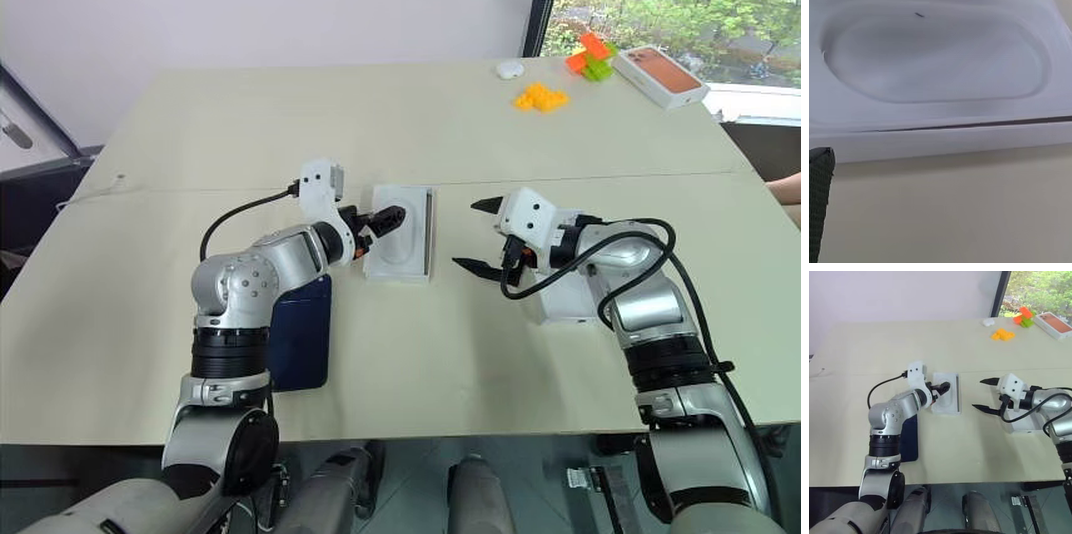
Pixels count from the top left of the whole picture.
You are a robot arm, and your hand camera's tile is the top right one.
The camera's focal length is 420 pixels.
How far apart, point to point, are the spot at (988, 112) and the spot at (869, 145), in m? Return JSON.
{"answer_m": 0.068}
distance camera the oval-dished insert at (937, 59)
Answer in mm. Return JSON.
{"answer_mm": 222}
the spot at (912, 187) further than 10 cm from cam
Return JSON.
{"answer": true}
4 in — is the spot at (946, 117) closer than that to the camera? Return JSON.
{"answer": false}
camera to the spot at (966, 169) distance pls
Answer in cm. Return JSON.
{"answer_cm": 18.6}
